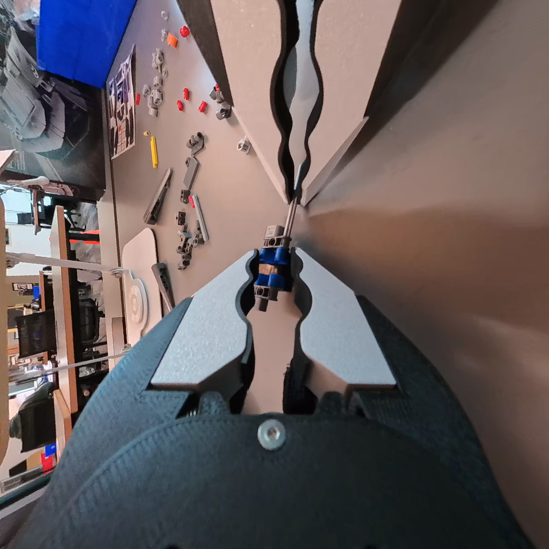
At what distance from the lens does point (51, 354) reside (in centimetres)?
296.1

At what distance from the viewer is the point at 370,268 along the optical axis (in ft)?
0.42

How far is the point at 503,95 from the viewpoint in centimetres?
9.1

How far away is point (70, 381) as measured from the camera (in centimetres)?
132.7

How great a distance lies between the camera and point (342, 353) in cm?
7.1

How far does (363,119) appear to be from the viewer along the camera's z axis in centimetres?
9.9

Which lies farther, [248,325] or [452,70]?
[452,70]

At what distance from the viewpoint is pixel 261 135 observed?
0.11 metres

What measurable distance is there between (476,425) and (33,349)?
3562 mm

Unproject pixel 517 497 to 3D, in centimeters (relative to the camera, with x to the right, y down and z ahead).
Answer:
(9.7, 8.9, 9.2)

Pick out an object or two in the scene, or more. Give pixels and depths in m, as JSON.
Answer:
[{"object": "grey table", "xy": [226, 184], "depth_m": 0.217}, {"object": "thin grey axle", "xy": [290, 218], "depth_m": 0.148}, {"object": "dark box", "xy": [50, 98], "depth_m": 0.465}, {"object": "sticker sheet", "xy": [121, 104], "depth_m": 0.419}]

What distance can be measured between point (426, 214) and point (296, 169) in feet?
0.29

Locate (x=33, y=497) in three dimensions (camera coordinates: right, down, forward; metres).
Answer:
(-0.516, 0.476, 0.493)

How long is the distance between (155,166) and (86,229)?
224.06 inches

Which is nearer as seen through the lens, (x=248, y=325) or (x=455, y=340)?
(x=248, y=325)

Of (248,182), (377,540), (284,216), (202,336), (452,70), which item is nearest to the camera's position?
(377,540)

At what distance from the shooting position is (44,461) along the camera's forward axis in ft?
9.60

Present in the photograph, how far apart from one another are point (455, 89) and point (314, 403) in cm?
18.4
